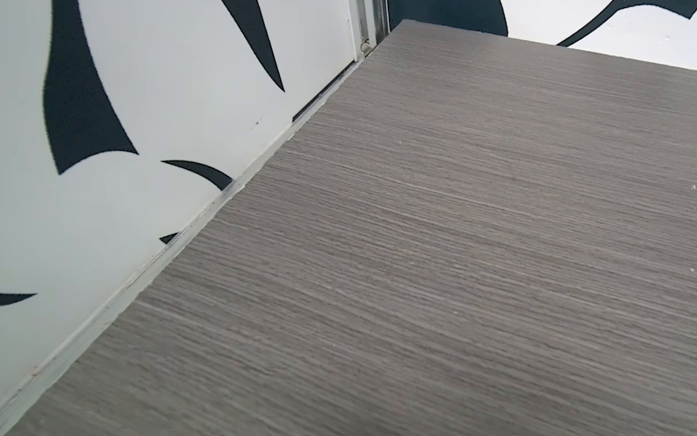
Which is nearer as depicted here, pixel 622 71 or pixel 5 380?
pixel 5 380

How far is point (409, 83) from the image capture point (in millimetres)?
347

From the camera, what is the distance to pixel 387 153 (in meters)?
0.286

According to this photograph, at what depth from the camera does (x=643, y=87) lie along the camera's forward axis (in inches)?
11.64

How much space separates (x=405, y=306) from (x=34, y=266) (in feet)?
0.683

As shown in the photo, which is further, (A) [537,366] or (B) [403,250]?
(B) [403,250]

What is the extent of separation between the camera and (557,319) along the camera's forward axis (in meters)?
0.173

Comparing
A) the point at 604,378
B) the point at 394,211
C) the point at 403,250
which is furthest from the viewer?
the point at 394,211

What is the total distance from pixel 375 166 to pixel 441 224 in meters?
0.070

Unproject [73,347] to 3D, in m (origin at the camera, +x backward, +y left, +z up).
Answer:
(-0.285, 0.165, -0.077)

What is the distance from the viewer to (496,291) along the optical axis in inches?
7.52

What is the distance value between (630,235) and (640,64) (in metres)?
0.214

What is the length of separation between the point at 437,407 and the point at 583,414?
62 millimetres

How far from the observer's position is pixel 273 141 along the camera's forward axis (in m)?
0.396

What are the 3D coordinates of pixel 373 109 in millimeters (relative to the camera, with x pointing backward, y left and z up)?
(-327, -24, 82)

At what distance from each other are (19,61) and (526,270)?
270mm

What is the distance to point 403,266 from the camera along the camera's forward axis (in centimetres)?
21.4

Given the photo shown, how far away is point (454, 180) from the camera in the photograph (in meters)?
0.256

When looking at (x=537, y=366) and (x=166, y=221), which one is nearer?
(x=537, y=366)

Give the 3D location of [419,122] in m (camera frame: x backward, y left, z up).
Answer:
(-0.308, -0.058, 0.070)

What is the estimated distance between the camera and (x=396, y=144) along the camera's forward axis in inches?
11.49

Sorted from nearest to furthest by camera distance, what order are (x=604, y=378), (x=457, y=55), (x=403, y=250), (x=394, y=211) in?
(x=604, y=378) < (x=403, y=250) < (x=394, y=211) < (x=457, y=55)

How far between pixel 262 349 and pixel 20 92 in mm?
169
